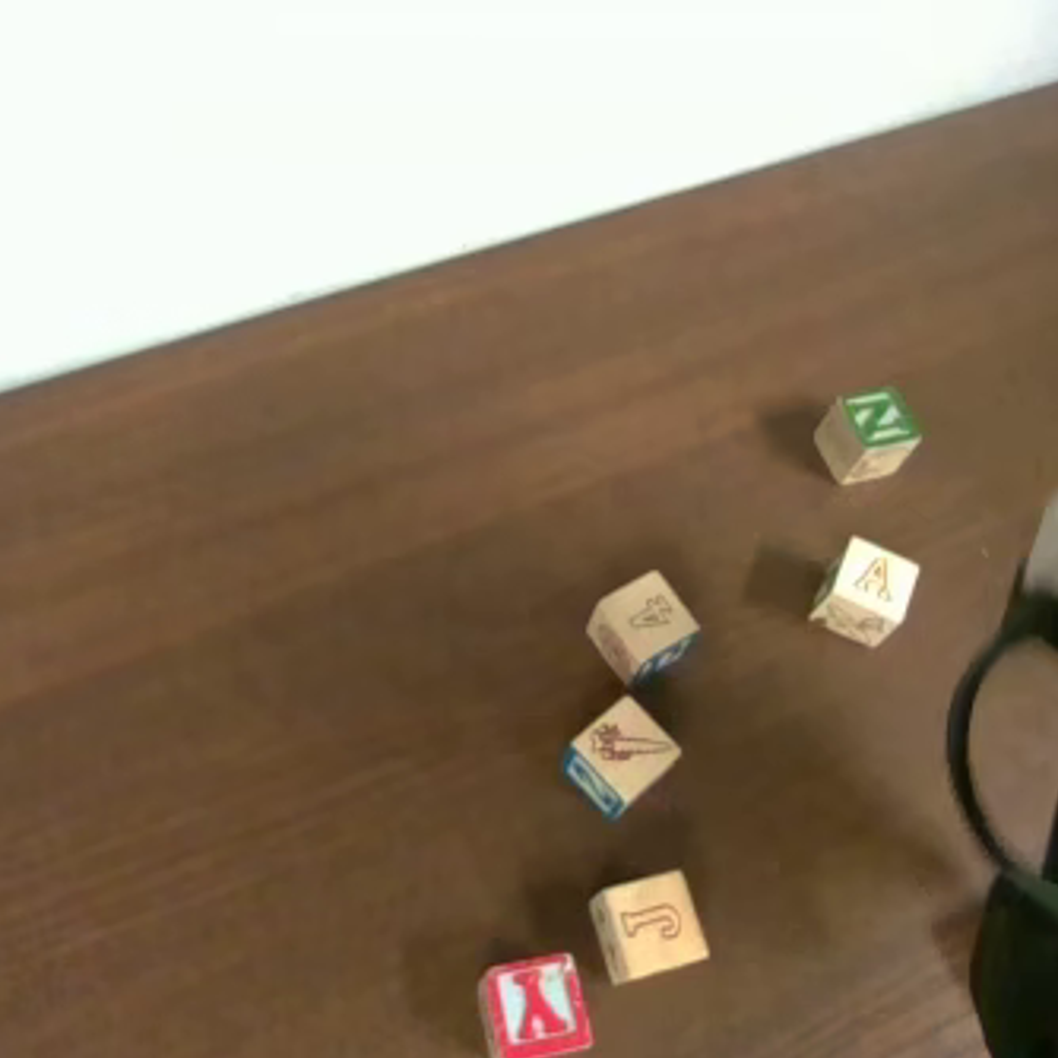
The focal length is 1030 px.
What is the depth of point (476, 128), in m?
0.469
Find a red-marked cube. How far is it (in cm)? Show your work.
Position in the image: (533, 1012)
Opposite edges: (486, 1019), (583, 1001)
Apparent span = √((583 - 486)² + (1019 - 1001)²) = 99 px
True span ≈ 3.3 cm
Distance from the camera = focal length · true span / apparent span = 1030 · 3.3 / 99 = 34.3 cm
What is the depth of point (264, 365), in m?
0.490
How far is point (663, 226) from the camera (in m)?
0.553
